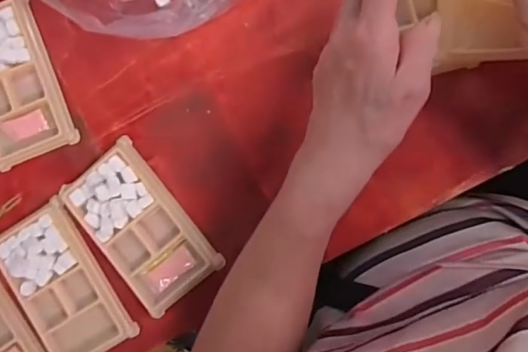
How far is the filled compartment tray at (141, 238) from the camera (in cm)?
42.3
